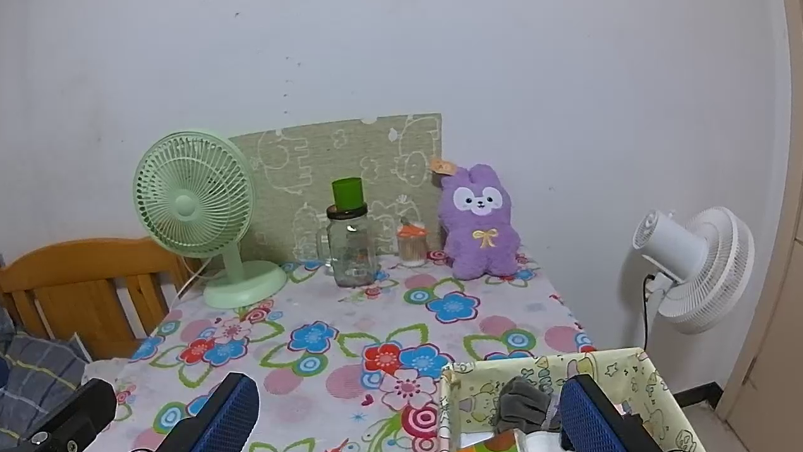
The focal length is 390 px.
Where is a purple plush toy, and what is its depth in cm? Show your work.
Position in the image: (483, 243)
Edges: (445, 228), (510, 217)
Size in pixels = sqrt((510 - 445)^2 + (228 - 217)^2) = 66 px
Actual size ≈ 12.2 cm
Distance = focal length * actual size / size in pixels = 390 * 12.2 / 66 = 72.1 cm
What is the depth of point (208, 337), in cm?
56.9
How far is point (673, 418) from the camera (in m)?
0.241
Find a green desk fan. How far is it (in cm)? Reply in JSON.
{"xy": [191, 179], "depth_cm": 51.4}
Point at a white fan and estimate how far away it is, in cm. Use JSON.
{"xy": [704, 260], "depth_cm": 63.1}
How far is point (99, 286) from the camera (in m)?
0.790
